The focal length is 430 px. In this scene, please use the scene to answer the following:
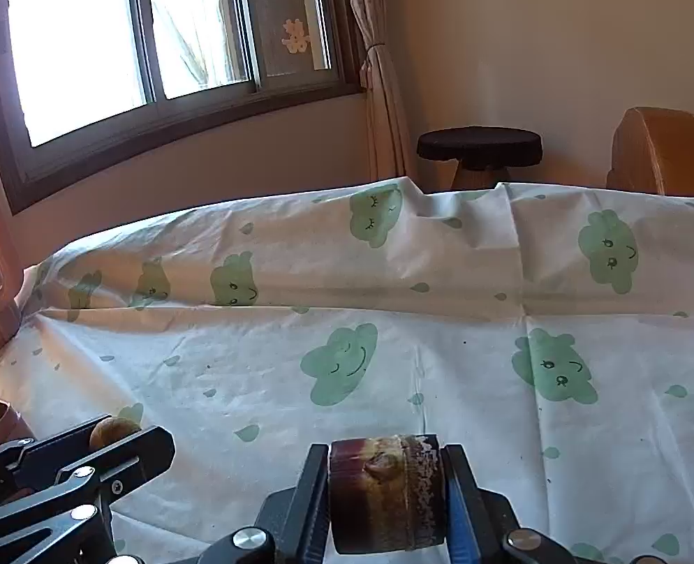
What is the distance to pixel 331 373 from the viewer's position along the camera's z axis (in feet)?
0.806

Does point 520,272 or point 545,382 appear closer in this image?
point 545,382

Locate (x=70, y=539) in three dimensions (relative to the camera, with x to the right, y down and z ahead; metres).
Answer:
(-0.067, 0.056, 0.071)

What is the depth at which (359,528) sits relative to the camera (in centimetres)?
9.3

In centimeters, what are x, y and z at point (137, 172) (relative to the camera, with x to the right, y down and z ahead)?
(-67.9, -37.3, 125.1)

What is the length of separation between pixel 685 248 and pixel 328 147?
6.351 feet

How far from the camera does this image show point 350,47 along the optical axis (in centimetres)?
206.4

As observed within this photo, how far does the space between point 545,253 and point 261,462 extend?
0.224m

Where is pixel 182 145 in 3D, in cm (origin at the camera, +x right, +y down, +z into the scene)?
(-57.6, -49.1, 137.9)

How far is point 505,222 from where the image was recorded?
0.961 ft

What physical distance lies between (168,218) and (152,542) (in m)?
0.324

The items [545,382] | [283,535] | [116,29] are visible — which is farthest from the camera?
[116,29]

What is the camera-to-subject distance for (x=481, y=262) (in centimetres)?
28.2

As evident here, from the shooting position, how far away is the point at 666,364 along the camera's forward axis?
197 mm

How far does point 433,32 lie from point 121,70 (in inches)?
66.39

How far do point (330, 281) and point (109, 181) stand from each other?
117.3 centimetres

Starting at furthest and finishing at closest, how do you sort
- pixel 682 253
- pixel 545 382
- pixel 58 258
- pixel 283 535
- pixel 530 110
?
1. pixel 530 110
2. pixel 58 258
3. pixel 682 253
4. pixel 545 382
5. pixel 283 535

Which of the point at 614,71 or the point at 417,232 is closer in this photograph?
the point at 417,232

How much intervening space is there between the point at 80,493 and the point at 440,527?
4.02 inches

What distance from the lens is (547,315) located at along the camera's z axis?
259 millimetres

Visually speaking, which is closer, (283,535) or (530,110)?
(283,535)

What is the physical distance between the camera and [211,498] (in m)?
0.175

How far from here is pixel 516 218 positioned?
29.3cm
